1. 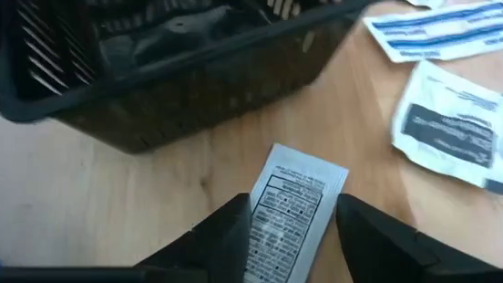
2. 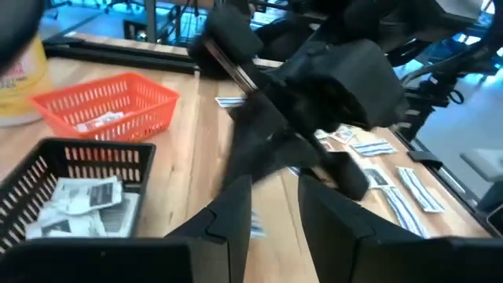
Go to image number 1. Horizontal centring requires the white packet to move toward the left.
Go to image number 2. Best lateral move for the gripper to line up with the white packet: left.
